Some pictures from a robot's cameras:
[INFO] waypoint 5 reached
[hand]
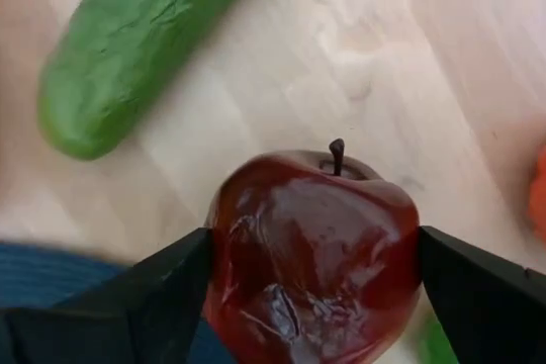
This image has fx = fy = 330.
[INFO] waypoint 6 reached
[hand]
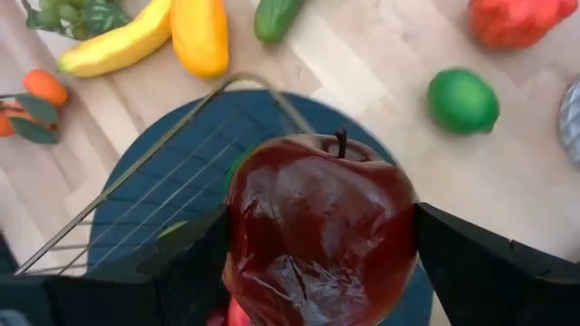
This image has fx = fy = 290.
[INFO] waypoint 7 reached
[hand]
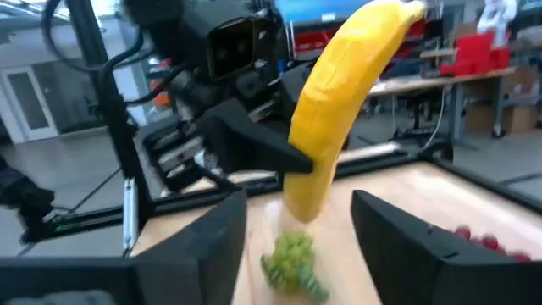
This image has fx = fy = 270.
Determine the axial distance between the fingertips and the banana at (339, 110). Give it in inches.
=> 2.3
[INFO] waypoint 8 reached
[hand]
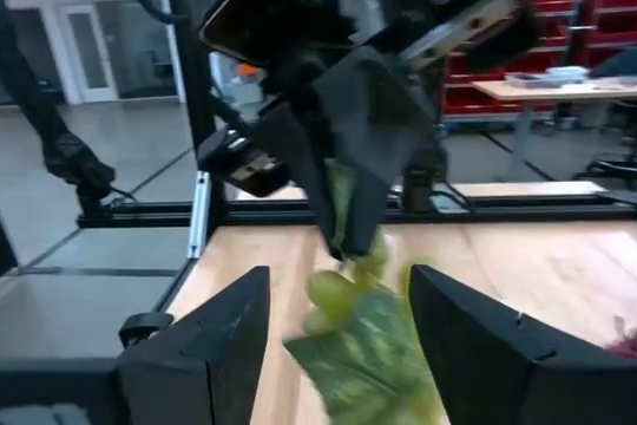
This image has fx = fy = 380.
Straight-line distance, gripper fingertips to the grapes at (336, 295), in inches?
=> 1.5
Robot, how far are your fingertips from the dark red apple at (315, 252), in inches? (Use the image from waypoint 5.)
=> 0.7
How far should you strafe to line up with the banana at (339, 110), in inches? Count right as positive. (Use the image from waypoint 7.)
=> +1.1
